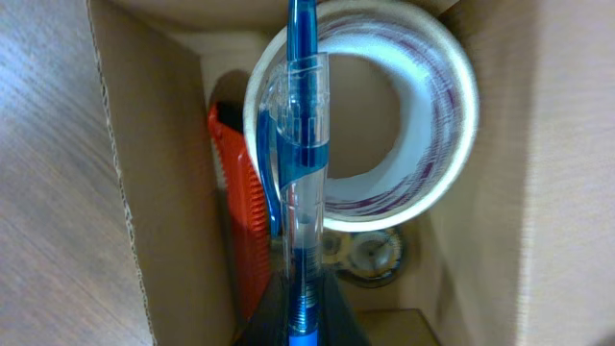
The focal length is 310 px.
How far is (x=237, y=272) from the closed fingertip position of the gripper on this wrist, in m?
0.123

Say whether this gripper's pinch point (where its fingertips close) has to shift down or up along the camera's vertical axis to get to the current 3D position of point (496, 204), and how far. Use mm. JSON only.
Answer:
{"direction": "up", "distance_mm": 22}

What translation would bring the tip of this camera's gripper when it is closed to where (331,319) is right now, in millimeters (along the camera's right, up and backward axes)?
(6, 4, 30)

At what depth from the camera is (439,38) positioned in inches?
4.77

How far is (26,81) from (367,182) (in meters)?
0.219

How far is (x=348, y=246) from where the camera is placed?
0.693 ft

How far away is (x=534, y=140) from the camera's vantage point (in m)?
0.099

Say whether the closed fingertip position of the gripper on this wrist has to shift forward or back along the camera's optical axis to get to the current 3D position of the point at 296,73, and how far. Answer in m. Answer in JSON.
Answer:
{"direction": "back", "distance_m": 0.024}

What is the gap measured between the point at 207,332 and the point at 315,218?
12.0 centimetres

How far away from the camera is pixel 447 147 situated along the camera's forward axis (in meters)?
0.134

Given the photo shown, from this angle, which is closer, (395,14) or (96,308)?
(395,14)

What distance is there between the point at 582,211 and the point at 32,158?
0.287m

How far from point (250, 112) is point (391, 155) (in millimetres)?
105

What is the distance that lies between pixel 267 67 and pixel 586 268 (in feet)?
0.440

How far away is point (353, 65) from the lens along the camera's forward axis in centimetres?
19.1

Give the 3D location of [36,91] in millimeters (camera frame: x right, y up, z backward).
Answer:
(-168, 50, -193)

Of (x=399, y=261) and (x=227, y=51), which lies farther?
(x=399, y=261)

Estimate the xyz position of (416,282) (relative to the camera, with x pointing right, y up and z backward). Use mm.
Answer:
(78, -77, -217)

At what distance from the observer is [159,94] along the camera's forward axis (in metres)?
0.135

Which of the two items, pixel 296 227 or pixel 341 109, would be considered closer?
pixel 296 227

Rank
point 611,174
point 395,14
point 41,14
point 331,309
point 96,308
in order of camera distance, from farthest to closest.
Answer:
1. point 96,308
2. point 41,14
3. point 395,14
4. point 611,174
5. point 331,309

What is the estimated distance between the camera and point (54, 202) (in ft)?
0.678

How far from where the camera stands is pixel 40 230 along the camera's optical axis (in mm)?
210

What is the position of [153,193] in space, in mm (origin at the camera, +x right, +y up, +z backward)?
(-60, -9, -122)

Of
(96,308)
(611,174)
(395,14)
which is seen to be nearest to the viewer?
(611,174)

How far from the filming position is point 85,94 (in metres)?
0.193

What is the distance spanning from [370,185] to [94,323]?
0.221 m
